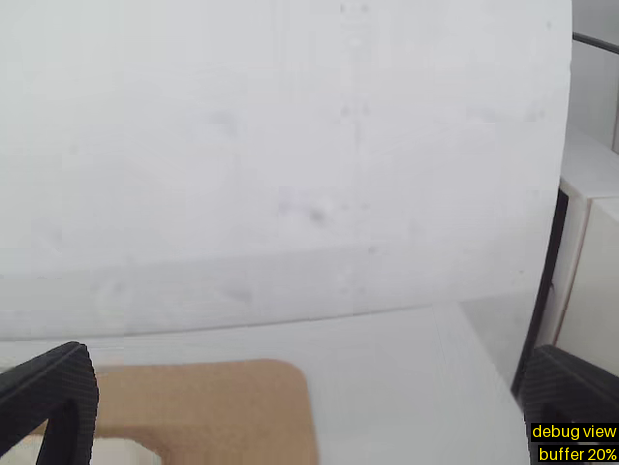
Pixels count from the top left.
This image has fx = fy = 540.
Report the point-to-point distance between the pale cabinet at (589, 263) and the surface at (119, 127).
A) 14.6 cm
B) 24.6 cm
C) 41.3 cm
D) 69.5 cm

D

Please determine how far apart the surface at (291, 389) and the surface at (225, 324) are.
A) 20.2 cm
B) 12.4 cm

A

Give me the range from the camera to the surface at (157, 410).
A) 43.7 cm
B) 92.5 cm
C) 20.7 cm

A

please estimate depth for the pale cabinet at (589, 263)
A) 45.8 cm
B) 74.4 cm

B

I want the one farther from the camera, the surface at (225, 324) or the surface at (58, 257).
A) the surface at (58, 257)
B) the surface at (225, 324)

B

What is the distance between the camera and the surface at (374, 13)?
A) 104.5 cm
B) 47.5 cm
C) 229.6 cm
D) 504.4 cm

B

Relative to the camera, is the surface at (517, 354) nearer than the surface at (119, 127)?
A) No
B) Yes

A

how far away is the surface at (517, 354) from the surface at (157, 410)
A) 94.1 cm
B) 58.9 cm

B

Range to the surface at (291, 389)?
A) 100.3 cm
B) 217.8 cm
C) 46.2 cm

C

